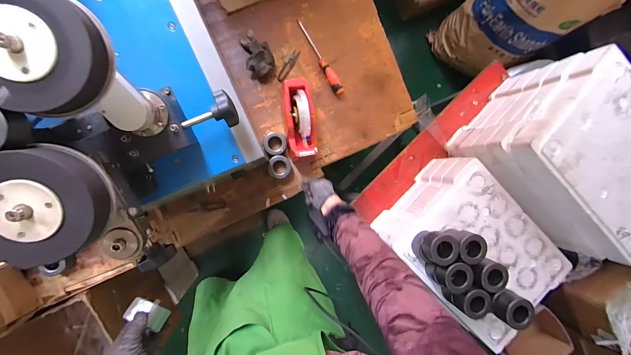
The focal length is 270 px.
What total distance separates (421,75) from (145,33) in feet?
4.530

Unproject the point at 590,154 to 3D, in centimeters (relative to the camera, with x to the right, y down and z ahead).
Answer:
(53.9, -4.5, 53.2)

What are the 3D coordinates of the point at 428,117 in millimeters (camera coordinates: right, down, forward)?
(306, -163, 736)

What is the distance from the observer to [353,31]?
747mm

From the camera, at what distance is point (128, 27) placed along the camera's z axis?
47.5 centimetres

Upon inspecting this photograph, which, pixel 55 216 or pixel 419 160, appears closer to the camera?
pixel 55 216

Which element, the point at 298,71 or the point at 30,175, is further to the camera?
the point at 298,71

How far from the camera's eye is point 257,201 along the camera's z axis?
2.413 feet

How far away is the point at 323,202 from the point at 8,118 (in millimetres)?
491

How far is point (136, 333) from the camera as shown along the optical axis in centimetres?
41.0

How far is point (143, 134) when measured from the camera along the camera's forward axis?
1.471 ft

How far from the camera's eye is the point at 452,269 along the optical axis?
53.4 centimetres

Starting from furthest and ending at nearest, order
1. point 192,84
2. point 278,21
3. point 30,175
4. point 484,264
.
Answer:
point 278,21 → point 484,264 → point 192,84 → point 30,175

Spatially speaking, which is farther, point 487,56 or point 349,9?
point 487,56

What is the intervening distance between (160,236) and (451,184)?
73.2 cm

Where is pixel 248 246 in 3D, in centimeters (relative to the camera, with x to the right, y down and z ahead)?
(-33.6, 34.7, 136.3)

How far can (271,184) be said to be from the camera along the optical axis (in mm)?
748

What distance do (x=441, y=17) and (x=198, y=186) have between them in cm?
143.9

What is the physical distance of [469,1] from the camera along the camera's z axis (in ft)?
3.832

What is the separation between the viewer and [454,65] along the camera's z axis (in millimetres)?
1343

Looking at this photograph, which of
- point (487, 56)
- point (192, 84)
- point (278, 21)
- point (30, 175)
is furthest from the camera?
point (487, 56)

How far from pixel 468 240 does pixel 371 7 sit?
65.1 cm

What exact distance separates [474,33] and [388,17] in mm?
390
